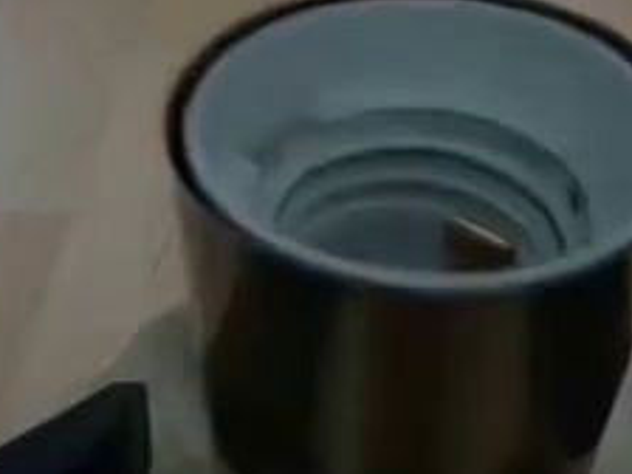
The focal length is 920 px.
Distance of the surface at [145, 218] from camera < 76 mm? nope
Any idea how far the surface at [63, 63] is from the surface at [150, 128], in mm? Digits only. 37
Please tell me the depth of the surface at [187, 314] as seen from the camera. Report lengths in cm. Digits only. 16.6
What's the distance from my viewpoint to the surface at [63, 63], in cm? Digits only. 23.1
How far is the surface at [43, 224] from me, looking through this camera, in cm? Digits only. 18.6
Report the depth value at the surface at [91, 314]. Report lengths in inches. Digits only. 6.6
